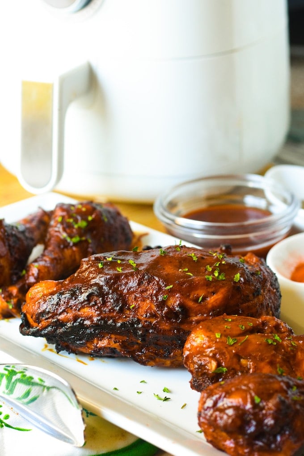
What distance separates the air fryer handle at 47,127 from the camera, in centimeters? 73.3 centimeters
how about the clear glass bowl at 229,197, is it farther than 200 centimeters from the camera Nope
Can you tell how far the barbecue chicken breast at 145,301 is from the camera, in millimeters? 561 millimeters
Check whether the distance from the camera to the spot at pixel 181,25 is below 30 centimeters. Nope
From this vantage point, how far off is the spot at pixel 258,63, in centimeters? 77.5 centimeters
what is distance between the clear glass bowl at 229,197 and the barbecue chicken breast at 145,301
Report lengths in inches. 11.0 inches
